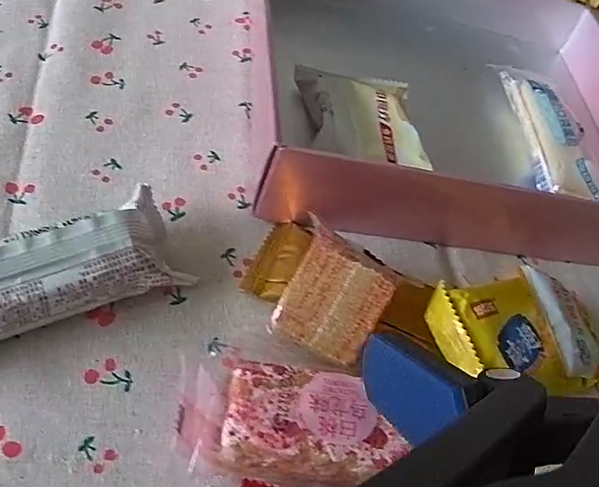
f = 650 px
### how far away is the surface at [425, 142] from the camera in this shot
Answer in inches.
13.4 inches.

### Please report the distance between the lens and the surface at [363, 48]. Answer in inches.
14.6 inches.

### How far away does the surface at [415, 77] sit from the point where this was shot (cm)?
37.1 centimeters.

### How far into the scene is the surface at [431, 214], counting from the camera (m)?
0.278 meters.

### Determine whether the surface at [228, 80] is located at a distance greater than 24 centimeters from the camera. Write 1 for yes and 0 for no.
1

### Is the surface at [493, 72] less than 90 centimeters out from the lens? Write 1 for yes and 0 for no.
1

